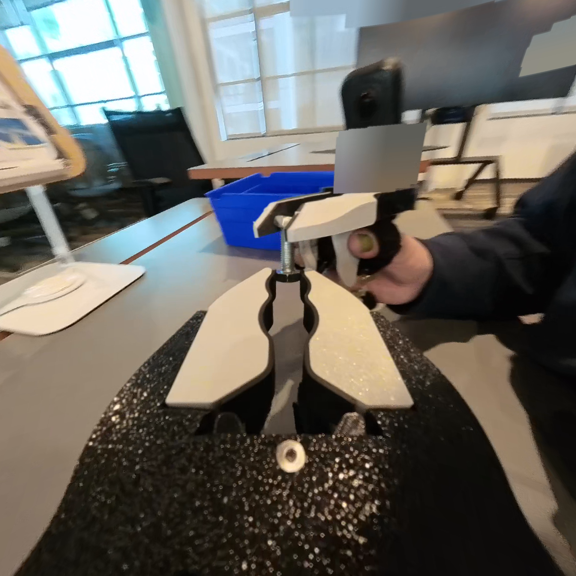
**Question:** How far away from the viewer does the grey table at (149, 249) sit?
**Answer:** approx. 49.9 centimetres

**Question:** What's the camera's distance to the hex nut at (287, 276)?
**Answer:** approx. 12.8 centimetres

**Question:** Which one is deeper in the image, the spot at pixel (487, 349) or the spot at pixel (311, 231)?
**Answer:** the spot at pixel (487, 349)

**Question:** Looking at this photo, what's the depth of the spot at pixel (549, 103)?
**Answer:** approx. 276.1 centimetres

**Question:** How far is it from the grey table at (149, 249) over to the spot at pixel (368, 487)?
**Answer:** approx. 55.7 centimetres

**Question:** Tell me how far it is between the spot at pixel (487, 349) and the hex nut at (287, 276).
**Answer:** approx. 22.8 centimetres

